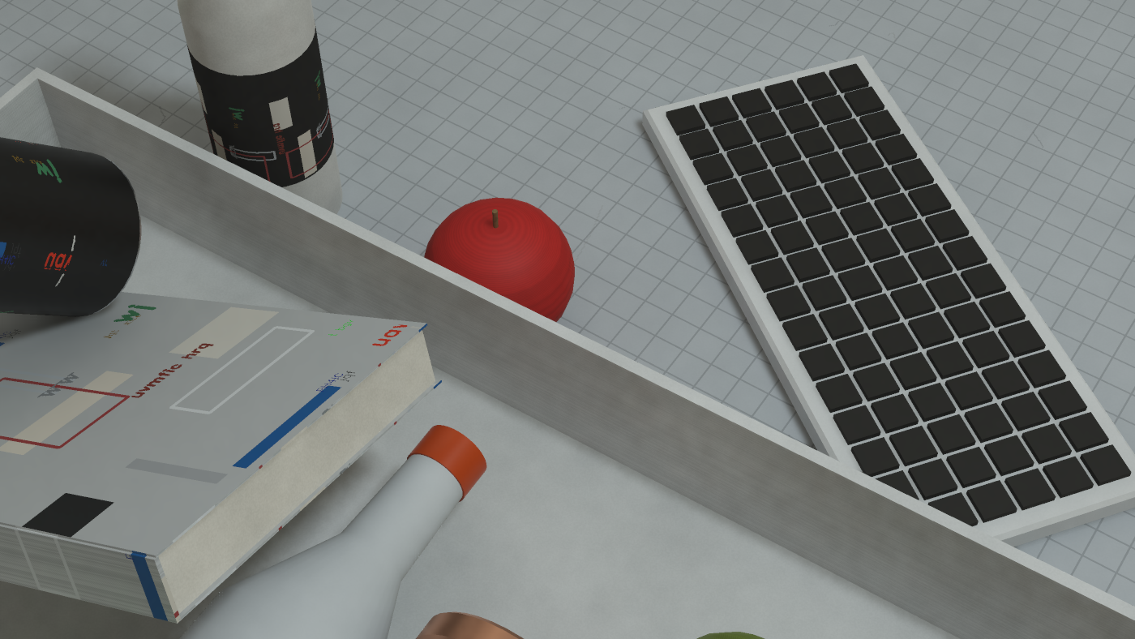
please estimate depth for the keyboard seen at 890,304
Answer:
Its depth is about 80.2 centimetres.
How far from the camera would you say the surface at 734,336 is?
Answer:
Its depth is about 81.2 centimetres.
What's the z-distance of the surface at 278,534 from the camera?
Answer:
Roughly 74.0 centimetres.
